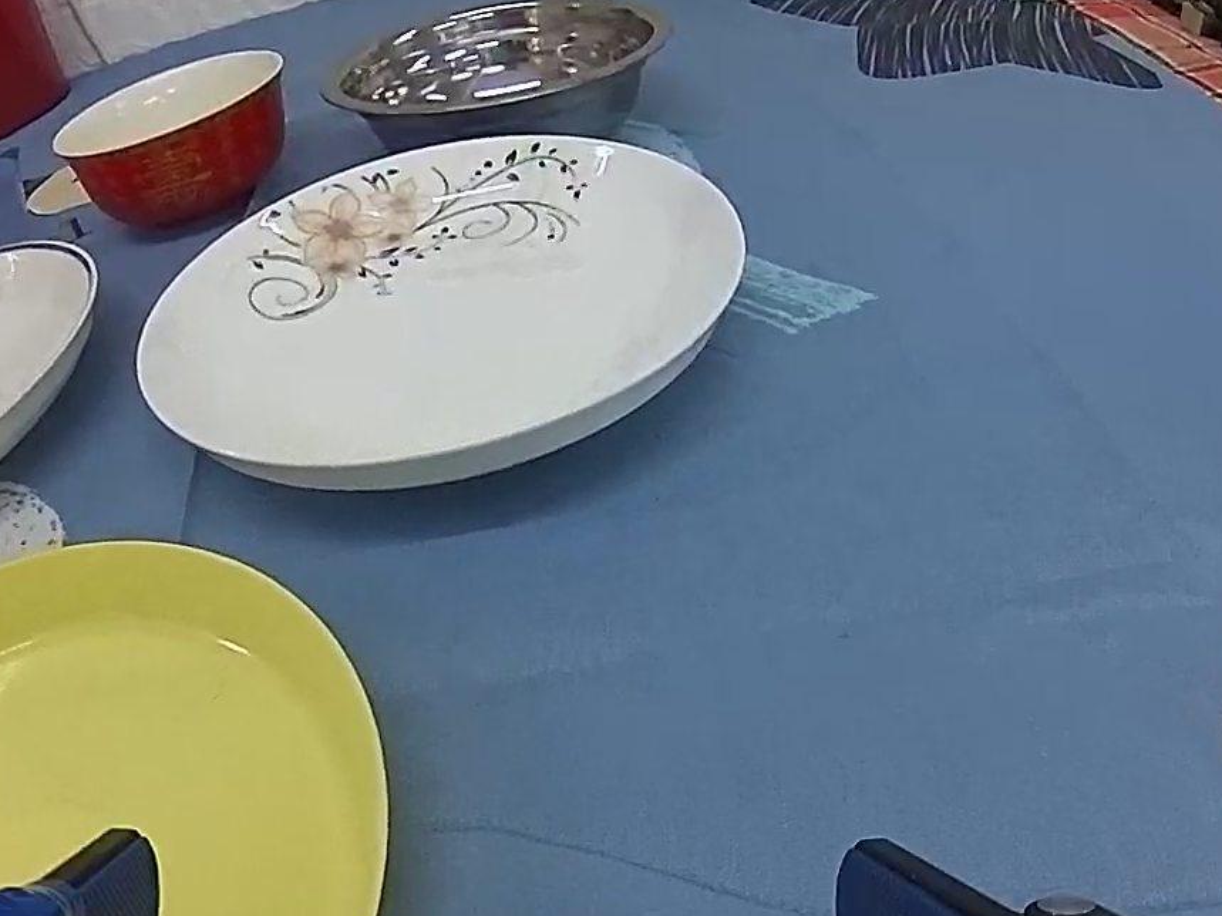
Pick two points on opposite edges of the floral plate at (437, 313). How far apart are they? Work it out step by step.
Actual span ≈ 17.1 cm
Edges: (141, 388), (743, 238)
Span in the image = √((743 − 141)² + (388 − 238)²) = 620 px
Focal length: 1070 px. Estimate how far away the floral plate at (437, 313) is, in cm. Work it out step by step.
Depth = focal length × actual span ÷ span in the image = 1070 × 17.1 ÷ 620 = 29.5 cm
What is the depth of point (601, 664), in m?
0.221
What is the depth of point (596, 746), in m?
0.207
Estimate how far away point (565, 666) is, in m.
0.222
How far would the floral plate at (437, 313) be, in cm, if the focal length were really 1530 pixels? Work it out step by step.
Depth = focal length × actual span ÷ span in the image = 1530 × 17.1 ÷ 620 = 42.2 cm
